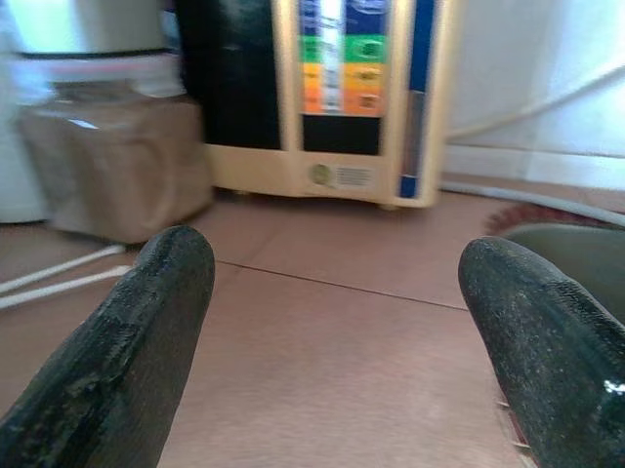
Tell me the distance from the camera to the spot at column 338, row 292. Around 278 mm.
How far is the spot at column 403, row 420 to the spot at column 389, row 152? Around 212 mm.
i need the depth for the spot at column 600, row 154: Around 431 mm.
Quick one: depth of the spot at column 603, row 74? Around 395 mm.
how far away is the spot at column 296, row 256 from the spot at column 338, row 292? Around 57 mm.
